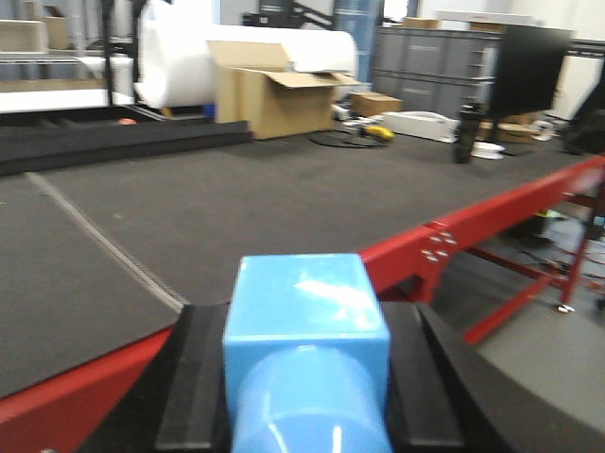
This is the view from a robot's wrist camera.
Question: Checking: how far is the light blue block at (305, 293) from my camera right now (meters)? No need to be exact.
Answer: 0.10 m.

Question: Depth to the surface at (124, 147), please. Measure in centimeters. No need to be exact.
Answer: 127 cm.

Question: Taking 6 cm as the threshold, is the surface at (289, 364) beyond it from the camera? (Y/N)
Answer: Y.

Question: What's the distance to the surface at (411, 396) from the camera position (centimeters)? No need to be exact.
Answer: 9 cm.

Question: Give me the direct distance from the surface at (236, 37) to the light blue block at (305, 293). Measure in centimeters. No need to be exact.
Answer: 212 cm.

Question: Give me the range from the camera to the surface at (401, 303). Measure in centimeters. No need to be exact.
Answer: 12 cm.

